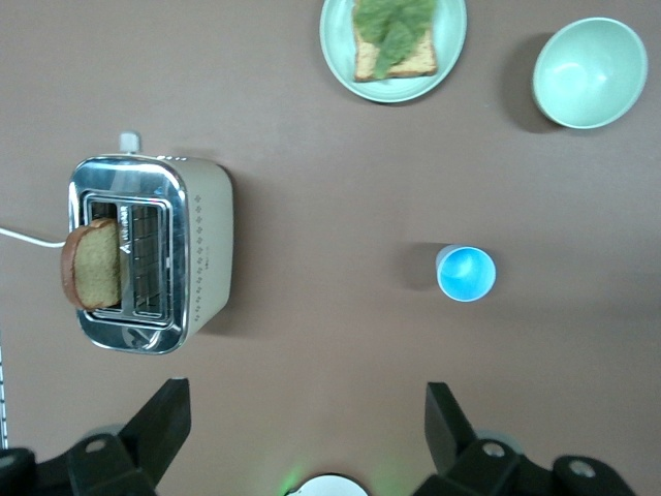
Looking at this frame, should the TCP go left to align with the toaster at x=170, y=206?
yes

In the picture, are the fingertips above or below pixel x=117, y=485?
above

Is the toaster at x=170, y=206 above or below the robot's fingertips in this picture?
above

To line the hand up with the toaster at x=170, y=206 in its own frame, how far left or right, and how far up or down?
0.183 meters to the left, 0.090 meters up

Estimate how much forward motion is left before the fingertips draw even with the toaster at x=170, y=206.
~0.317 meters

